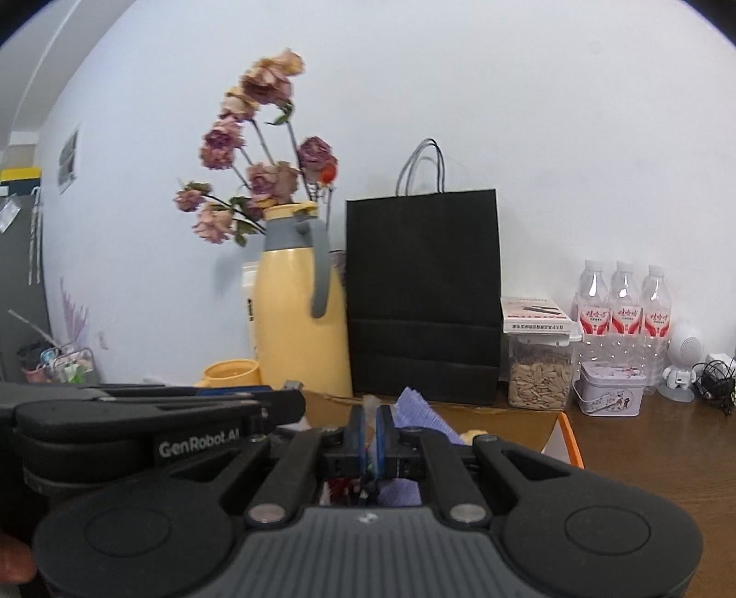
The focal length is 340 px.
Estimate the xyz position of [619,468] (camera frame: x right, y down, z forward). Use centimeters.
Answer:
(29.6, 16.1, 30.0)

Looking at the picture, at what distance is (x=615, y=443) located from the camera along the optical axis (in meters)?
0.350

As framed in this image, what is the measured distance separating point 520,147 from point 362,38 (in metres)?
0.416

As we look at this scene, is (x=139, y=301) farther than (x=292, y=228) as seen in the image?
Yes

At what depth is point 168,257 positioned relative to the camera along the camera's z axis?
91.0 cm

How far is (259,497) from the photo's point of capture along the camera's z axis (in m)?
0.060

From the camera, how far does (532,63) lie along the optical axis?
42.9cm

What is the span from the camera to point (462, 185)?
0.557 meters

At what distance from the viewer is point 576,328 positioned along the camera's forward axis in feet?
1.375

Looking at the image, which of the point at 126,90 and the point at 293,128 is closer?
the point at 293,128

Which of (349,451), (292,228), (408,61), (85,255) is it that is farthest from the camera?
(85,255)

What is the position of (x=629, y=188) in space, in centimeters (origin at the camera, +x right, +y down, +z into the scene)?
(45.5, -25.3, 43.0)

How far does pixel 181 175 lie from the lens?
81.8cm

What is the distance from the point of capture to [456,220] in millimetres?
473

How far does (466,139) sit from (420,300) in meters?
0.313

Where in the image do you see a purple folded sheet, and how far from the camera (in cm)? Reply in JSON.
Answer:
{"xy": [416, 410], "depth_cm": 28.3}

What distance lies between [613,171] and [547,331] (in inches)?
13.32

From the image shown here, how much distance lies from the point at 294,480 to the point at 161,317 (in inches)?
45.06
